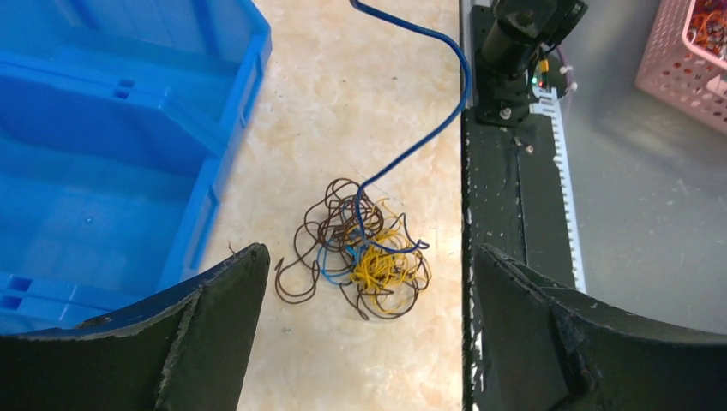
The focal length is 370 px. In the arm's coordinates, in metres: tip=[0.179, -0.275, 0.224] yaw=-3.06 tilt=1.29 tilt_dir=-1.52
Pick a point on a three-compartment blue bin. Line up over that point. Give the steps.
Three-compartment blue bin: at (190, 53)
Going straight down, the gripper lands at: (346, 319)
Error right in the picture ≈ -0.188 m
Error up in the picture ≈ 0.287 m
Picture right, in the arm's axes = (cos(yaw), sin(yaw)) = (cos(-3.06), sin(-3.06)) = (-0.997, -0.082)
Picture up, in the arm's axes = (-sin(yaw), cos(yaw)) = (0.082, -0.997)
Move = error right × picture right + error up × picture up = -0.188 × (-0.997, -0.082) + 0.287 × (0.082, -0.997) = (0.211, -0.271) m
New position = tip + move = (0.179, -0.275) + (0.211, -0.271) = (0.390, -0.546) m
Distance to move = √(0.211² + (-0.271)²) = 0.343 m
Already lined up (within 0.02 m)? 0.343 ≥ 0.02, so no
